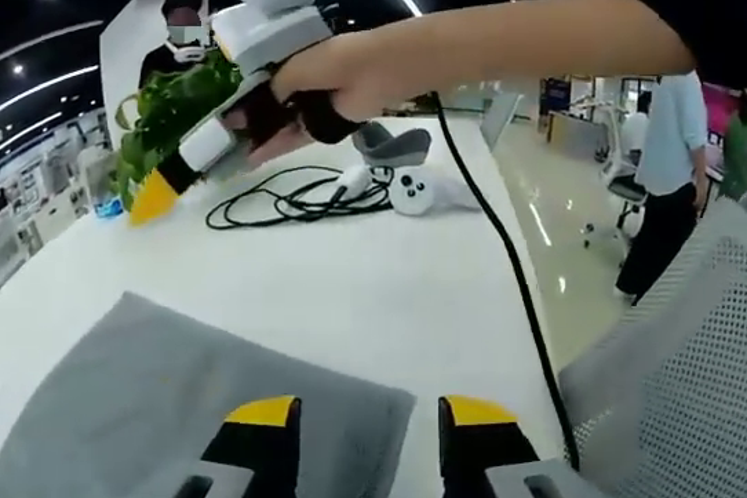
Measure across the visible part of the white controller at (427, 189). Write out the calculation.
Physical span ≈ 10.6 cm
Endpoints: (389, 194), (464, 185)
Apparent span = √((464 - 389)² + (194 - 185)²) = 76 px
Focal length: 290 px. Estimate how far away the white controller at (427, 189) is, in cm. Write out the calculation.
Depth = focal length · physical span / apparent span = 290 · 10.6 / 76 = 40.4 cm
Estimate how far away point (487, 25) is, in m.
0.115
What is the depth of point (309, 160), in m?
0.650
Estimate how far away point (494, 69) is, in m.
0.134
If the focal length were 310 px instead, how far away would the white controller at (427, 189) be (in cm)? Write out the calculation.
Depth = focal length · physical span / apparent span = 310 · 10.6 / 76 = 43.2 cm
